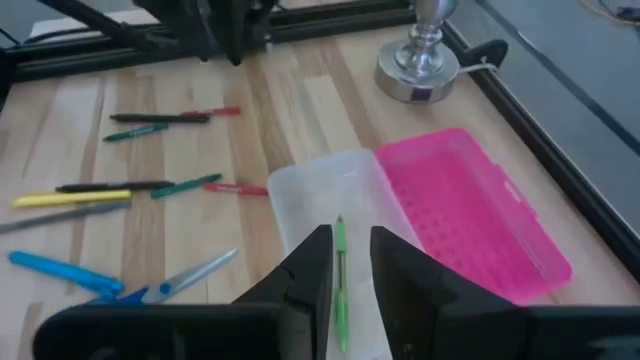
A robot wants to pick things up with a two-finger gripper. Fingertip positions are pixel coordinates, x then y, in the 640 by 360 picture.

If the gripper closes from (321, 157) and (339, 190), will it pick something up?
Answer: Yes

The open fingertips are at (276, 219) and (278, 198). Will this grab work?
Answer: No

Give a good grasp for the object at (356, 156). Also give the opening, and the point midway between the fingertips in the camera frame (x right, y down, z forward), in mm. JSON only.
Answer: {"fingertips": [[265, 209], [289, 207]], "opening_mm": 28, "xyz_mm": [-52, 30, 382]}

